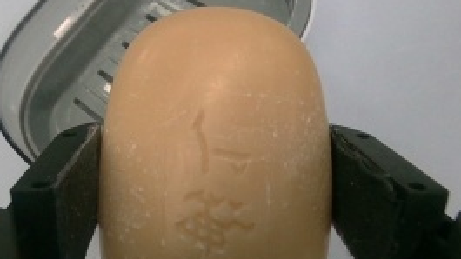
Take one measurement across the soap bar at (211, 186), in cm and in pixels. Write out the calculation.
Real size ≈ 5.4 cm
Edges: (100, 186), (329, 186)
Size in the image = 329 − 100 = 229 px
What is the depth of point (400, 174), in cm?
7.6
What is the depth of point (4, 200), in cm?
18.9
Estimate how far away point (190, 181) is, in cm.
7.7
